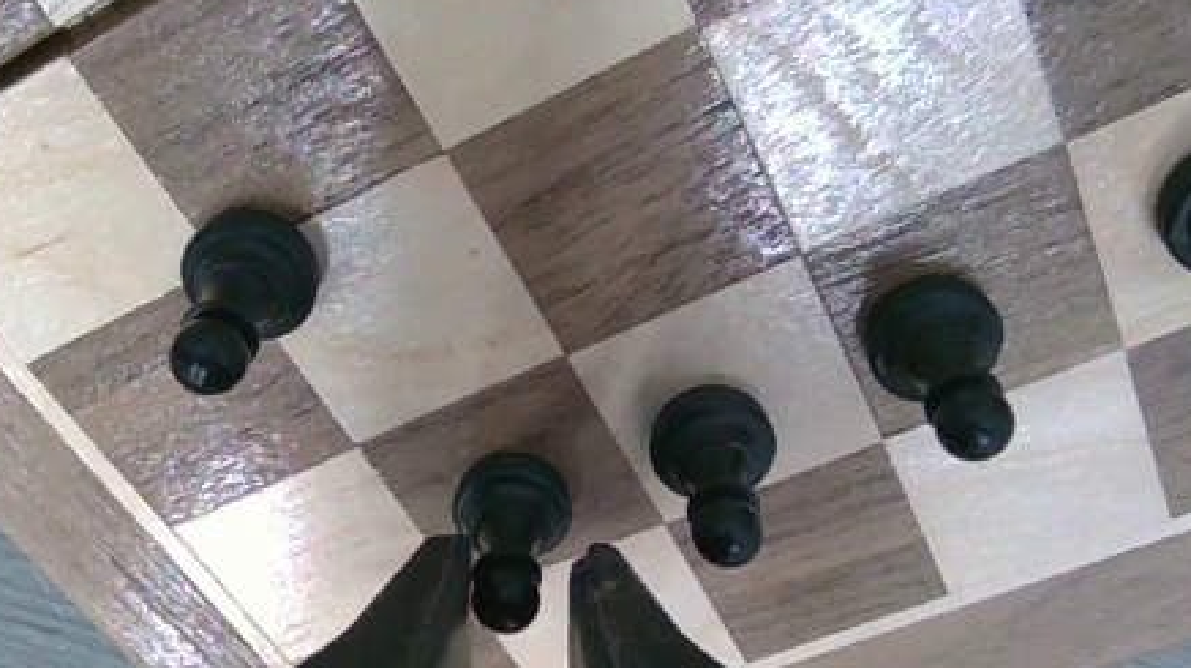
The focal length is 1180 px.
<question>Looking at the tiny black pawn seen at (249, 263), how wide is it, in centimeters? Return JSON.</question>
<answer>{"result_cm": 1.4}</answer>
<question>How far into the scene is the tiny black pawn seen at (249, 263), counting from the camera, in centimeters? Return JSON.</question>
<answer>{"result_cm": 13.2}</answer>
